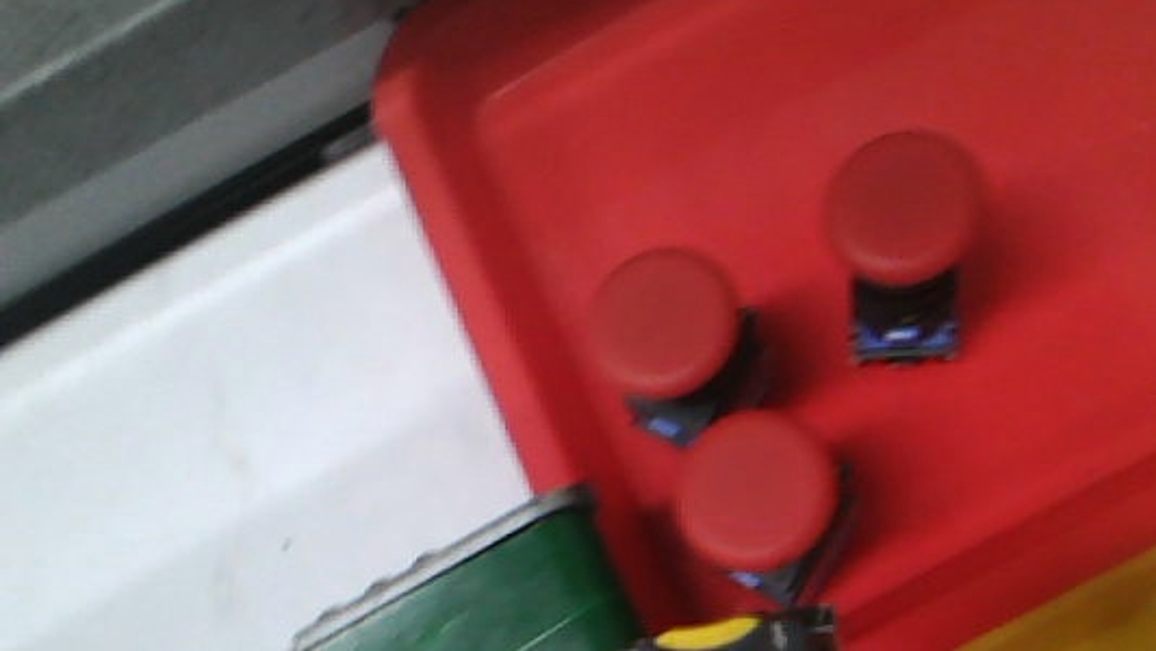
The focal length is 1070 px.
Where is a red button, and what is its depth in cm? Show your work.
Location: (907, 194)
Edge pixels: (829, 209), (981, 209)
Apparent size = 981 - 829 = 152 px
Real size: about 3.6 cm
Distance = focal length * real size / apparent size = 1070 * 3.6 / 152 = 25.3 cm
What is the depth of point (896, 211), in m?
0.26
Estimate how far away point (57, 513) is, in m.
0.37
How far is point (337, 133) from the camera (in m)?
0.38
